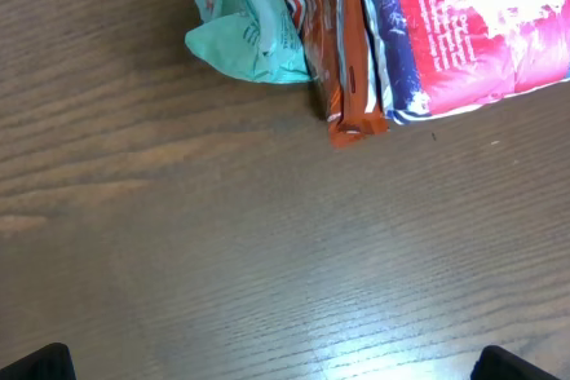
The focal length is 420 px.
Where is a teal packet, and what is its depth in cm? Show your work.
Location: (244, 40)
Endpoints: (186, 35), (297, 35)
Size in pixels = 297 - 186 = 111 px
Real size ≈ 6.4 cm
Distance = focal length * real size / size in pixels = 420 * 6.4 / 111 = 24.2 cm
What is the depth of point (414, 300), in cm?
26.9
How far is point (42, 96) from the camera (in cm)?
27.3
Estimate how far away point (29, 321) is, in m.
0.28
